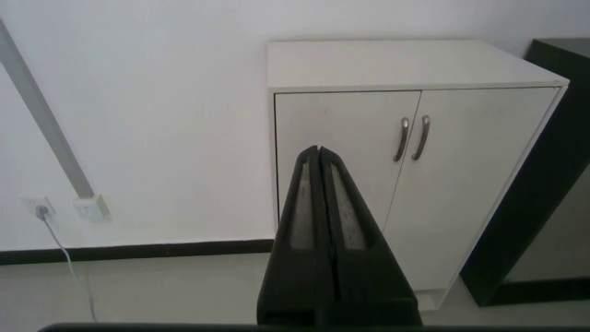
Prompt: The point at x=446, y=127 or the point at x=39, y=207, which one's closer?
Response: The point at x=446, y=127

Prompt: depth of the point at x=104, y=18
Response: 24.7in

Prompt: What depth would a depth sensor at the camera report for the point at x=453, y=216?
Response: 26.7in

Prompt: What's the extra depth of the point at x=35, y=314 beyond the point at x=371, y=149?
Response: 16.3in

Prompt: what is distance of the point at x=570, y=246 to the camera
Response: 31.3in

